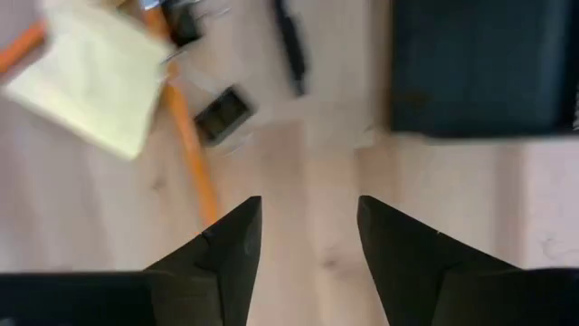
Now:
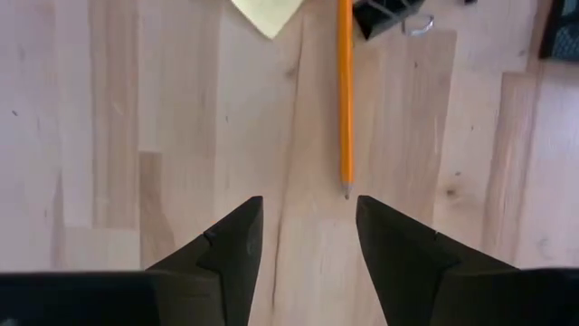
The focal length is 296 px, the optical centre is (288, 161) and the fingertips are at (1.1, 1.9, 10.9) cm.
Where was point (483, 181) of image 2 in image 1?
[360, 250]
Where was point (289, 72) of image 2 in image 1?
[154, 185]
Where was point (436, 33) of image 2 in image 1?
[280, 124]
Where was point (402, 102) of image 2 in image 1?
[263, 192]
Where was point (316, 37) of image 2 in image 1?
[173, 151]
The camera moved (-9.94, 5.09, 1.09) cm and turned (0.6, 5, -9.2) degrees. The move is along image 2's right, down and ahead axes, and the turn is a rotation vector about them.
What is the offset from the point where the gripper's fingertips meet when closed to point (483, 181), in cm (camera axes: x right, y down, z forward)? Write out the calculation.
Match in image 1: (360, 250)
Lens distortion: small
With the camera's turn undone = (360, 250) rotated by (-0.6, -5, 9.2) degrees = (318, 260)
Disparity in x = 318 - 483 = -165 px
Pixels from centre = 318 - 288 = 30 px
Depth = (focal length * move right - pixels from centre * move ahead) / disparity = (296 * (-9.94) - 30 * 1.09) / (-165) = (-2942.24 - 32.7) / (-165) = -2974.94 / (-165) = 18.0 cm
Right of the camera: about 12.1 cm
Down from the camera: about 1.3 cm
Offset = (right, down, depth) - fingertips = (12.1, 1.3, 18.0) - (1.1, 1.9, 10.9) = (11.0, -0.6, 7.1) cm
Is that point where the fingertips would close? no
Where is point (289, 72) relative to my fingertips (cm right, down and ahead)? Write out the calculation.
Match in image 1: (154, 185)
Lens distortion: small
With the camera's turn undone = (154, 185) rotated by (-0.6, -5, 9.2) degrees = (119, 164)
Disparity in x = 119 - 289 = -170 px
Pixels from centre = 119 - 288 = -169 px
Depth = (focal length * move right - pixels from centre * move ahead) / disparity = (296 * (-9.94) - (-169) * 1.09) / (-170) = (-2942.24 - (-184.21)) / (-170) = -2758.03 / (-170) = 16.2 cm
Right of the camera = (x - centre x) * depth / focal length = (289 - 288) * 16.2 / 296 = 0.1 cm
Down from the camera = (y - centre y) * depth / focal length = (72 - 161) * 16.2 / 296 = -4.9 cm
Offset = (right, down, depth) - fingertips = (0.1, -4.9, 16.2) - (1.1, 1.9, 10.9) = (-1.0, -6.8, 5.3) cm
Is that point where the fingertips would close? no
